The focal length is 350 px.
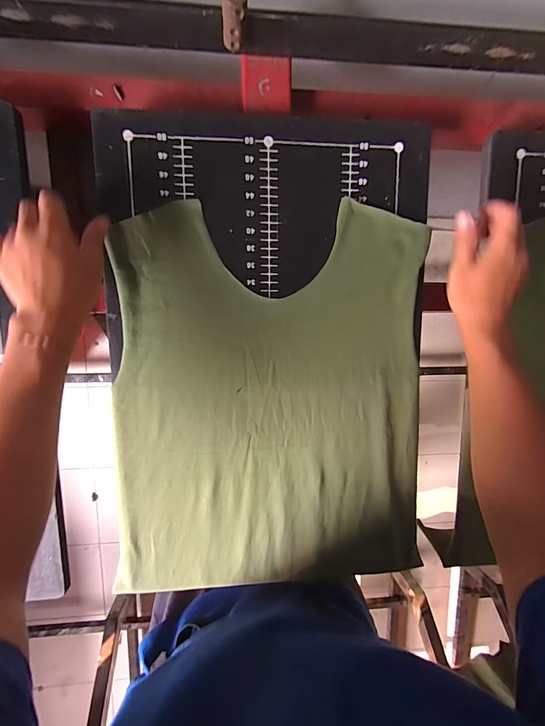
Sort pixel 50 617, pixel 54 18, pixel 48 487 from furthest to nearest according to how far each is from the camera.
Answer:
1. pixel 50 617
2. pixel 54 18
3. pixel 48 487

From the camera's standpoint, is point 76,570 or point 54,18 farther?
point 76,570

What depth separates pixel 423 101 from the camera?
481 millimetres

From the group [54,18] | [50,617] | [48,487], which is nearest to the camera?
[48,487]

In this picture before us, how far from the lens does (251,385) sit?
1.453 feet

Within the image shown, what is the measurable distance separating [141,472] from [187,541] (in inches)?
4.51

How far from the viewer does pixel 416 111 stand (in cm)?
48.6

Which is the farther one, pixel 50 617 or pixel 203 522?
pixel 50 617

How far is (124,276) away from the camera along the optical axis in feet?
1.352

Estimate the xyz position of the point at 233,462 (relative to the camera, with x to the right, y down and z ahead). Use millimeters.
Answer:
(-52, 133, 450)

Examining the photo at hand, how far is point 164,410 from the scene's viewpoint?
43.5 centimetres

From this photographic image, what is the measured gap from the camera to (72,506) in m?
1.339

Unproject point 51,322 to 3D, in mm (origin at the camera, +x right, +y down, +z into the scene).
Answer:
(-202, -36, 316)

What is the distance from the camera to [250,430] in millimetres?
449

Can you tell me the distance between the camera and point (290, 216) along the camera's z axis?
1.418 ft

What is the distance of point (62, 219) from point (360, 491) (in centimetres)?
47.1

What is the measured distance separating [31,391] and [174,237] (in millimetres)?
232

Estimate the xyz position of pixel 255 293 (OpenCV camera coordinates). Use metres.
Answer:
(-0.021, -0.085, 0.434)

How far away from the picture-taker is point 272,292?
437 millimetres

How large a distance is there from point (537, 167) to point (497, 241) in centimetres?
18.9

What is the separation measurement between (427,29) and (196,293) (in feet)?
1.286

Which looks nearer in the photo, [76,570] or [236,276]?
[236,276]

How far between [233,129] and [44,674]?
2.181 m
